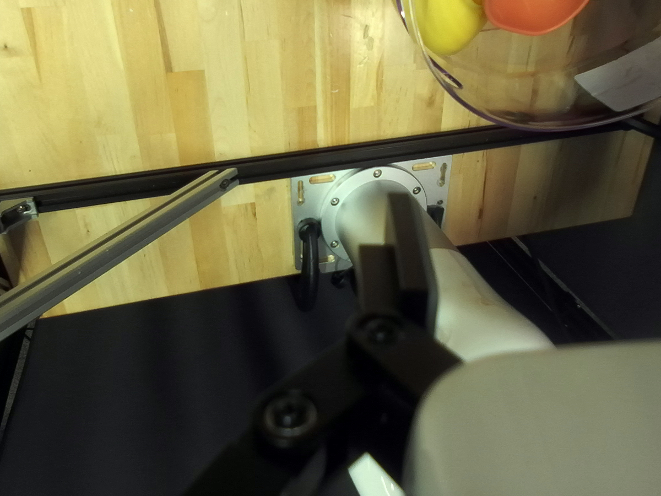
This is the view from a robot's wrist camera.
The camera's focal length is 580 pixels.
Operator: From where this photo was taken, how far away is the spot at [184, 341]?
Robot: 36.0 inches
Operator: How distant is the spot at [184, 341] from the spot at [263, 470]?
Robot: 33.9 inches
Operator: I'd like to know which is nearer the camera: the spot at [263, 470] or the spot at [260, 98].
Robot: the spot at [263, 470]
